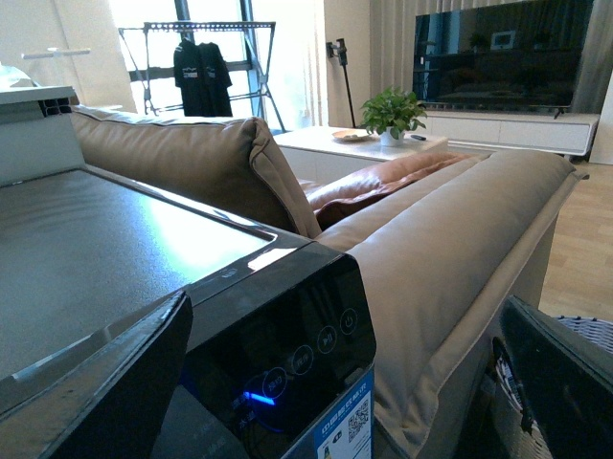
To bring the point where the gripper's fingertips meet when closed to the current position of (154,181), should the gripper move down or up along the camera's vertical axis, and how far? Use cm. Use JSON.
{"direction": "up", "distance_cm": 12.5}

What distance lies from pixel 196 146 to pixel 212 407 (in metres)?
0.576

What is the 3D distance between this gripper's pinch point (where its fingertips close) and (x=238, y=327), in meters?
0.121

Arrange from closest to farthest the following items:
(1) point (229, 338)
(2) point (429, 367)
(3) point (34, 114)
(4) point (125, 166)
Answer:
1. (1) point (229, 338)
2. (2) point (429, 367)
3. (3) point (34, 114)
4. (4) point (125, 166)

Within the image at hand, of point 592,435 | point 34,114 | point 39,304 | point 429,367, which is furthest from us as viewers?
point 34,114

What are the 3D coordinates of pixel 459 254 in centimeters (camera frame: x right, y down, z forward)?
(22.8, 2.9, 56.7)

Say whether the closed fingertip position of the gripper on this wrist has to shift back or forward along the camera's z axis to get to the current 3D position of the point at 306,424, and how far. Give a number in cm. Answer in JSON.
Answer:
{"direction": "forward", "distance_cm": 14.9}

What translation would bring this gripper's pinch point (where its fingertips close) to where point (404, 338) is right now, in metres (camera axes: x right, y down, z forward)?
(0.100, 0.096, 0.323)

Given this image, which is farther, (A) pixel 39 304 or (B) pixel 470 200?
(B) pixel 470 200

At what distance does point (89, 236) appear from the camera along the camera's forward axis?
0.363 meters

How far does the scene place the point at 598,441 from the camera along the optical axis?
0.071 meters

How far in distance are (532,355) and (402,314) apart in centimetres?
36.3

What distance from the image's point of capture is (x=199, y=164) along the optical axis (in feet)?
2.227

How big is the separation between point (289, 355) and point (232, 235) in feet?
0.438

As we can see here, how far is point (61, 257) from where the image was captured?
0.324m

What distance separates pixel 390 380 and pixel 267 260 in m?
0.209

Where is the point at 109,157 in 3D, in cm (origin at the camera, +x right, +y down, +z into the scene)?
(-43.4, -17.2, 84.0)

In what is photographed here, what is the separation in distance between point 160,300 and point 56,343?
0.197ft

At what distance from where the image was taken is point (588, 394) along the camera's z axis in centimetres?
7.3

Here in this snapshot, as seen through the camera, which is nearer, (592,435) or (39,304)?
(592,435)

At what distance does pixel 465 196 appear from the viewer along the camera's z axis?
0.730 metres

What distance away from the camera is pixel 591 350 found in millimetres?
77

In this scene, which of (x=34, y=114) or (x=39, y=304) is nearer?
(x=39, y=304)

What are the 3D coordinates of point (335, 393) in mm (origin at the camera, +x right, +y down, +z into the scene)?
(21, 114, 274)

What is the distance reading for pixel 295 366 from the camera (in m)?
0.239

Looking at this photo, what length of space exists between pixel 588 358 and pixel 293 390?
0.625 feet

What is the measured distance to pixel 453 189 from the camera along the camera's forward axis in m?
0.767
